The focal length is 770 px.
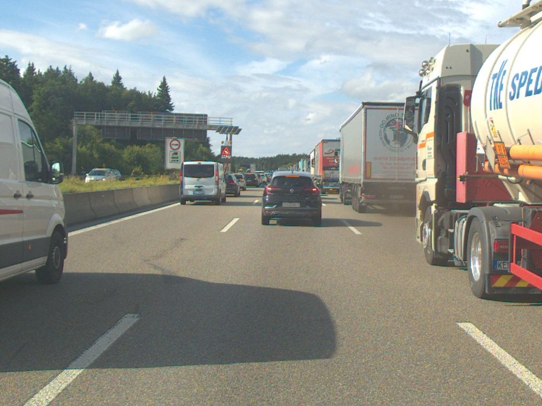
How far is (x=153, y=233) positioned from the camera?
19.3 metres

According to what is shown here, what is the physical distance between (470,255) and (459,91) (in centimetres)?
315

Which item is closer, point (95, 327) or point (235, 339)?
point (235, 339)

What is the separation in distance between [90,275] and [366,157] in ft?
57.9

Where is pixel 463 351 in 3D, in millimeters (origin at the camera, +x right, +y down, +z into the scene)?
(1663, 1226, 6580)

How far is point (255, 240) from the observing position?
17.4 metres

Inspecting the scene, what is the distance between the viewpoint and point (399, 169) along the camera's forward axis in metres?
27.7

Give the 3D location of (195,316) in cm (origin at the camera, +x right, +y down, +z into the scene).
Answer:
(-81, 115, 828)

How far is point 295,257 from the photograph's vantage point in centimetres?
1412

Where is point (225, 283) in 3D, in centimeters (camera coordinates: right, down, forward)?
(-64, 108, 1086)

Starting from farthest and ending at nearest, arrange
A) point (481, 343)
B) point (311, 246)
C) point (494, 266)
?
1. point (311, 246)
2. point (494, 266)
3. point (481, 343)

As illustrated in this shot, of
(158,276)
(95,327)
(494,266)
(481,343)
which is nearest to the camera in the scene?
(481,343)

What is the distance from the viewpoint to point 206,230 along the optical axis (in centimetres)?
2014

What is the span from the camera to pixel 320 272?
470 inches

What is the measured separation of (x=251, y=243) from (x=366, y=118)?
12.2 metres

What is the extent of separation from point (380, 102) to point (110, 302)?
19.9m

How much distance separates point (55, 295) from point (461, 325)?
16.4 ft

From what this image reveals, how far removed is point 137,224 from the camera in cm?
2257

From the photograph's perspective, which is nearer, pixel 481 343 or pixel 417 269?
pixel 481 343

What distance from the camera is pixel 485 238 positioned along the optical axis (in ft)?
30.6

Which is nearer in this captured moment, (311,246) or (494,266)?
(494,266)

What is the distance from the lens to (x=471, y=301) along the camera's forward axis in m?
9.20

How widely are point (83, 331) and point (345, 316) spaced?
2.72 metres
